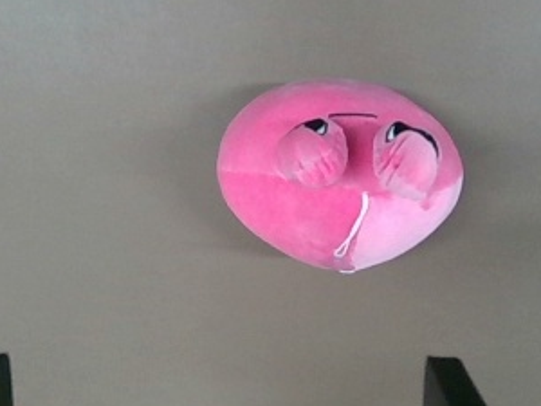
Prompt: In the real world, how wide is the pink toy located at (338, 172)?
Response: approximately 17.1 centimeters

